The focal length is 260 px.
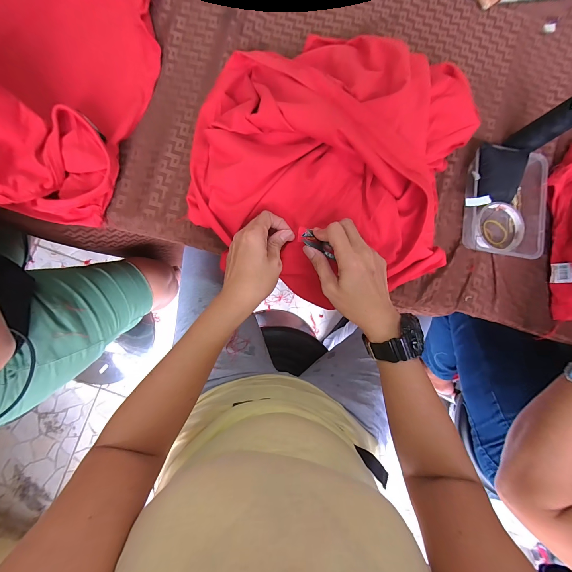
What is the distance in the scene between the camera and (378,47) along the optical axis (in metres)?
0.37

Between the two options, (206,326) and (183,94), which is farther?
(183,94)

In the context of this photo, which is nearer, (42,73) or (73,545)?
(73,545)

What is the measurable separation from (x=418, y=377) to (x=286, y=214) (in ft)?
0.85

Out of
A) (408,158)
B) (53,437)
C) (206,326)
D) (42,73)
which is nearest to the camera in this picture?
(206,326)

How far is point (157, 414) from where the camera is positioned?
0.30 m

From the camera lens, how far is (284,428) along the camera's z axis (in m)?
0.34

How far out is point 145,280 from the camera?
586 millimetres

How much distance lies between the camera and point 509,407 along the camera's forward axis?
51.7 centimetres

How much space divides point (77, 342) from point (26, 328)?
0.256 feet

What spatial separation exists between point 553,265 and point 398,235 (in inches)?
12.05

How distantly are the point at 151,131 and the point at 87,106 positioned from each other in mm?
100

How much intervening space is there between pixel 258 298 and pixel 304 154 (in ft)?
0.65

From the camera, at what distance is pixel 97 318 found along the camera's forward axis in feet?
1.74

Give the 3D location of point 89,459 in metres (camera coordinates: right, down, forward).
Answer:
(-0.206, 0.181, 0.276)

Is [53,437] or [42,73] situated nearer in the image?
[42,73]

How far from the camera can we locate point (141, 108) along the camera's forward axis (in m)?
0.41

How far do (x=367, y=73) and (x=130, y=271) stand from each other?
0.57 metres

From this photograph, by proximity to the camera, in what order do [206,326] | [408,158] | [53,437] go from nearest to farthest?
[206,326] < [408,158] < [53,437]

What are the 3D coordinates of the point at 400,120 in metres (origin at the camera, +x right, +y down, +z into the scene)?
(0.153, -0.221, 0.353)

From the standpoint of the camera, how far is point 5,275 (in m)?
0.43

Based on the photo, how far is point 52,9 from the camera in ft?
1.36

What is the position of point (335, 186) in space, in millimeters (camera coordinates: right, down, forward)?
(67, -133, 353)
